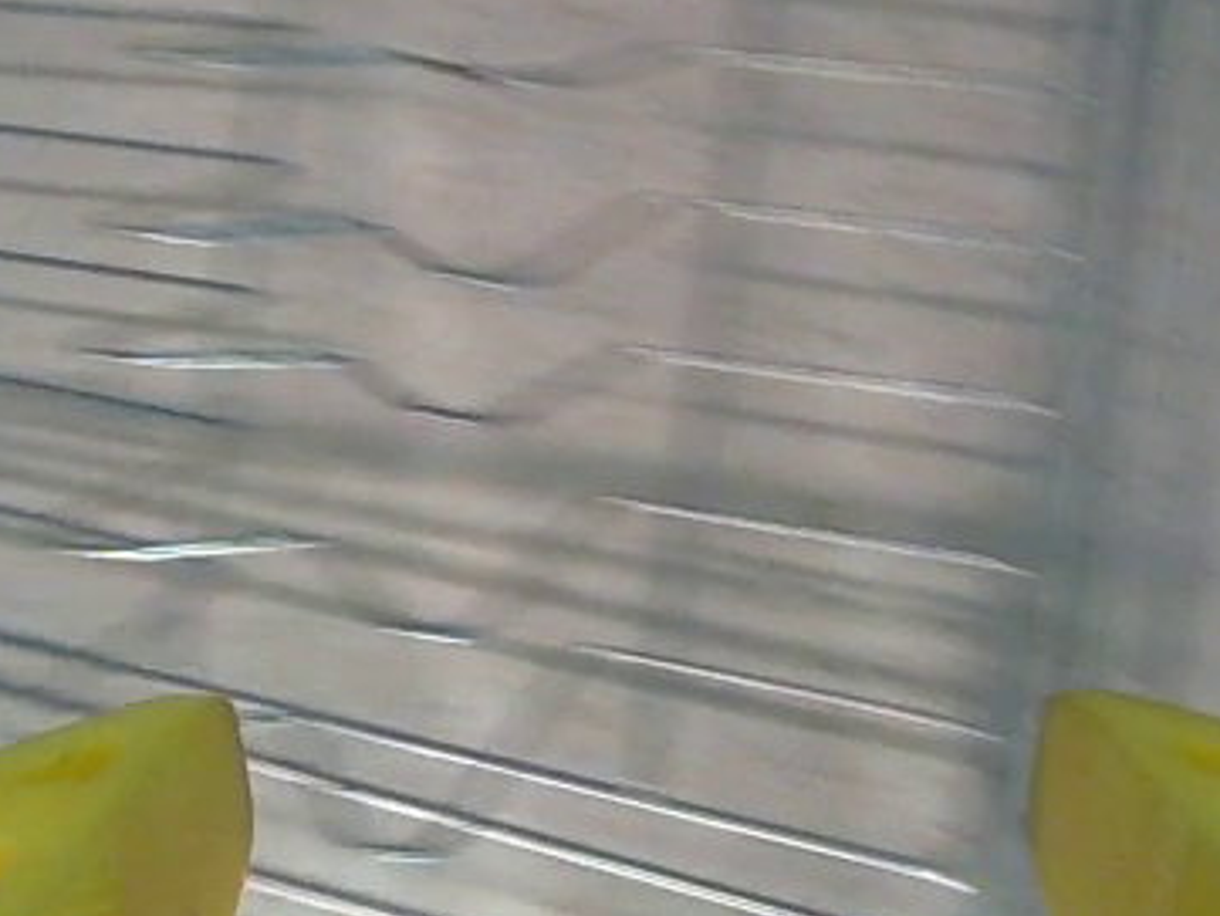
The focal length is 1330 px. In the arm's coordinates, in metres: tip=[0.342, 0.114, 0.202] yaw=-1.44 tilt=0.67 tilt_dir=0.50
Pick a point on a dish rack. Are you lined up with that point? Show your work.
Dish rack: pixel (336, 72)
Spot straight below the gripper: (883, 573)
Offset right in the picture ~ -0.128 m
Offset up in the picture ~ 0.119 m
Picture right, in the arm's axes = (cos(yaw), sin(yaw)) = (cos(-1.44), sin(-1.44)) = (0.130, -0.991)
Picture up, in the arm's axes = (-sin(yaw), cos(yaw)) = (0.991, 0.130)
Move = offset right * picture right + offset up * picture up = -0.128 * (0.130, -0.991) + 0.119 * (0.991, 0.130) = (0.101, 0.142) m
Goal = tip + move = (0.342, 0.114) + (0.101, 0.142) = (0.443, 0.256) m
Length of the move = sqrt(0.101**2 + 0.142**2) = 0.174 m
Lined up (within 0.02 m)? 0.174 >= 0.02, so no
